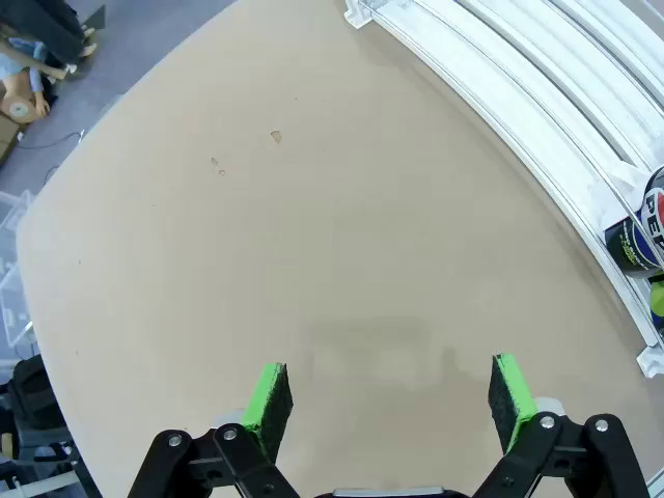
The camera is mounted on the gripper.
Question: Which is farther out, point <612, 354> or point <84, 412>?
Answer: point <84, 412>

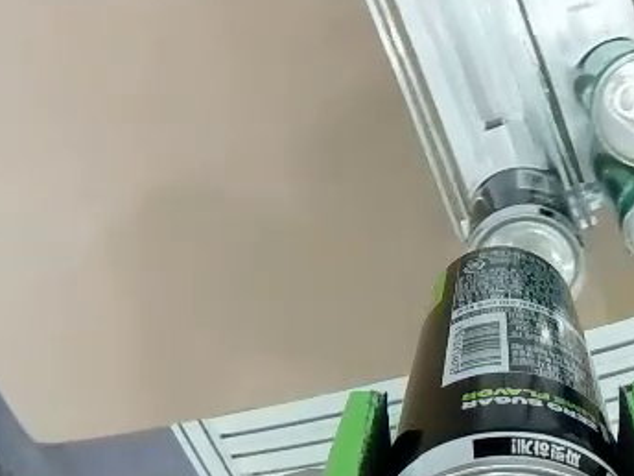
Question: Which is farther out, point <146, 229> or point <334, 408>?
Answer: point <334, 408>

